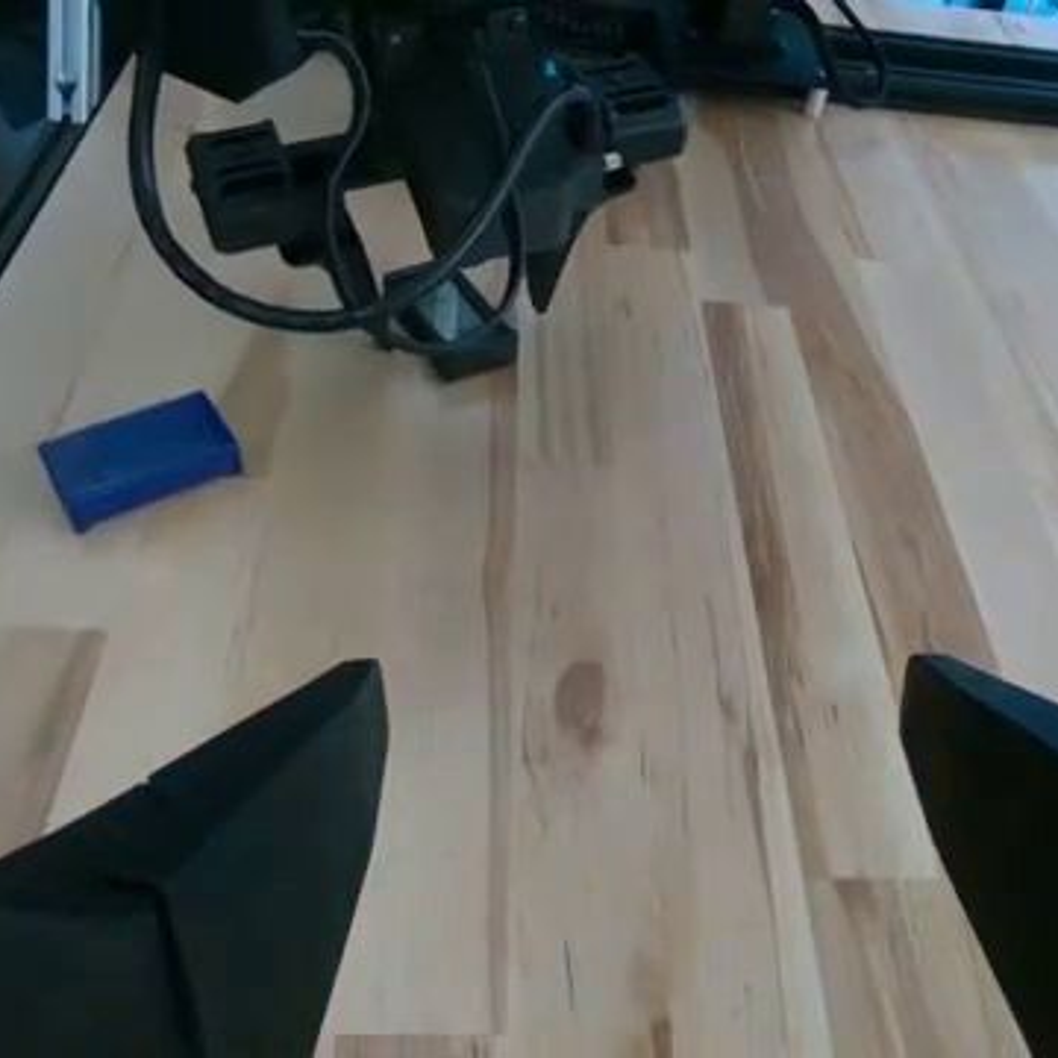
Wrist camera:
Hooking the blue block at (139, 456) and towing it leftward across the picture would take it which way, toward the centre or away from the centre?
away from the centre
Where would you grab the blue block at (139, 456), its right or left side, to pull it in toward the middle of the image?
right
